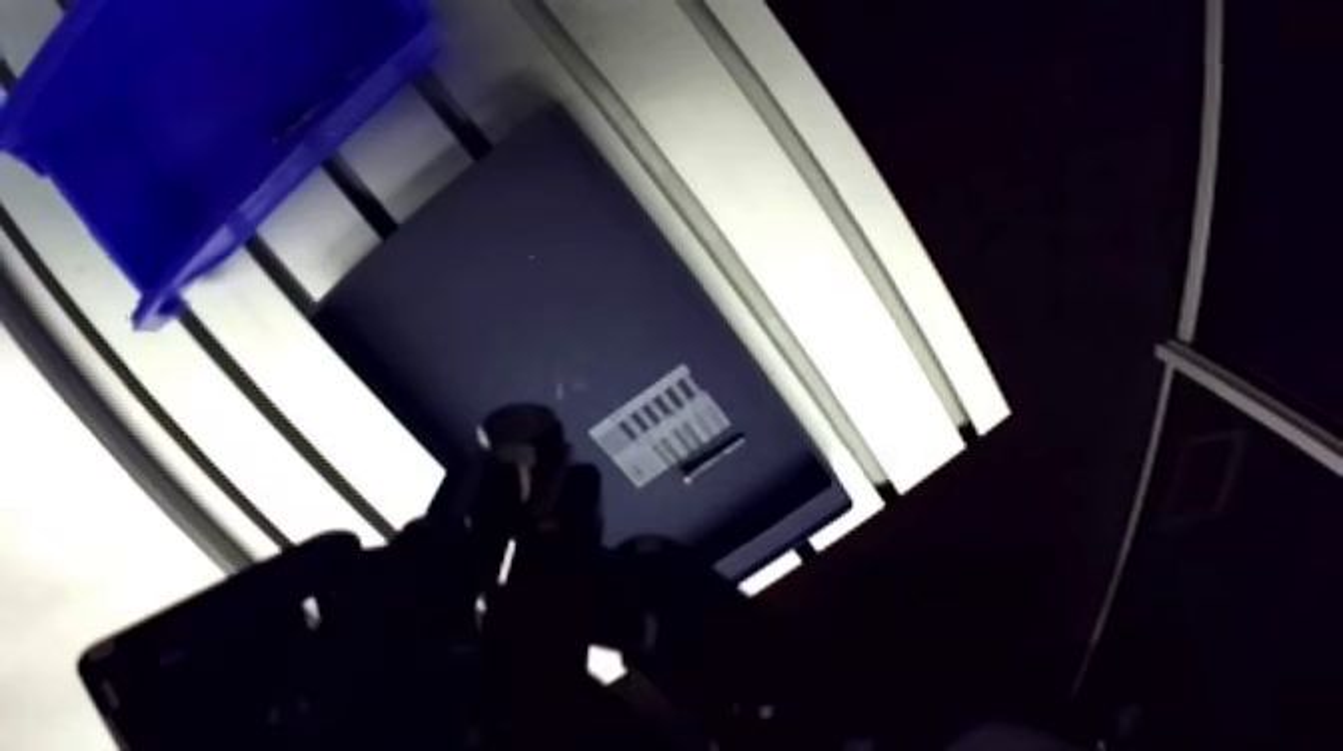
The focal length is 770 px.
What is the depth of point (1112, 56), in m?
1.149
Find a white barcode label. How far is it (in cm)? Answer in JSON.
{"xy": [668, 420], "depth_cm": 32.8}
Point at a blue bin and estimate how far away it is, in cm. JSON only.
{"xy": [188, 100], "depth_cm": 25.3}
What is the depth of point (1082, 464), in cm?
151.6
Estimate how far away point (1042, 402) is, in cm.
143.1
